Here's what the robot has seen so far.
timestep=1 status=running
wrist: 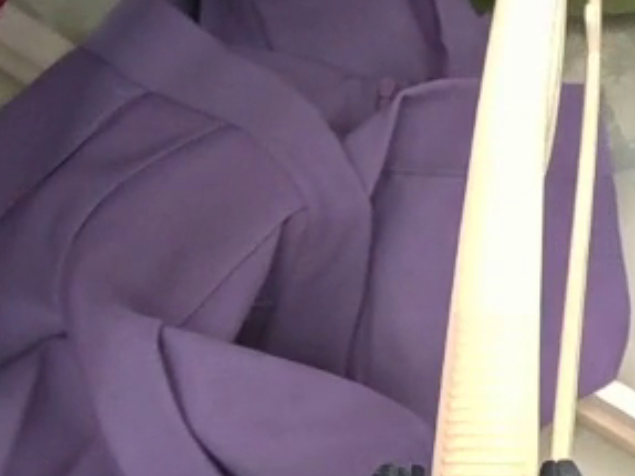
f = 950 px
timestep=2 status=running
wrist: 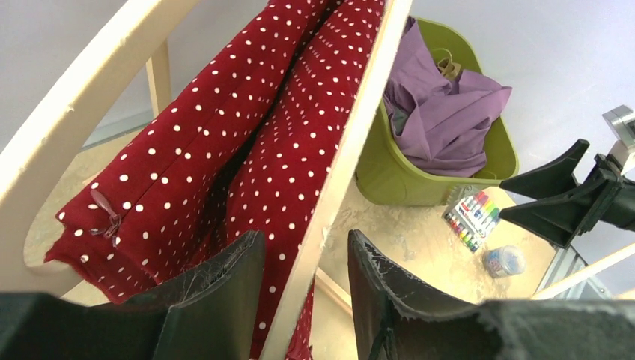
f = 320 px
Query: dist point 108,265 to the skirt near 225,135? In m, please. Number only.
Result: 0.083
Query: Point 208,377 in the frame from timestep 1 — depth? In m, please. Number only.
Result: 0.275
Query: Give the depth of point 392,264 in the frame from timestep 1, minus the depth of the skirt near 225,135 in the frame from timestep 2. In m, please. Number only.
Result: 0.208
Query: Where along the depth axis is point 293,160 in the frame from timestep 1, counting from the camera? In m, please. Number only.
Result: 0.340
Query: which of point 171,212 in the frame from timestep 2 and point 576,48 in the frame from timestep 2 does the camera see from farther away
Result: point 576,48 in the frame from timestep 2
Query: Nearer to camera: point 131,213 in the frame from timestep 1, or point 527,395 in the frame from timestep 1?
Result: point 527,395 in the frame from timestep 1
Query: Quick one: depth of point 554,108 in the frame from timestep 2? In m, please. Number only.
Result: 0.672
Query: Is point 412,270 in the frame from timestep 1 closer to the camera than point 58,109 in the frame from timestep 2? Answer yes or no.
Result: no
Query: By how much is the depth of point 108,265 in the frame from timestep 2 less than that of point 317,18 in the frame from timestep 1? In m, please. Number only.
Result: 0.354
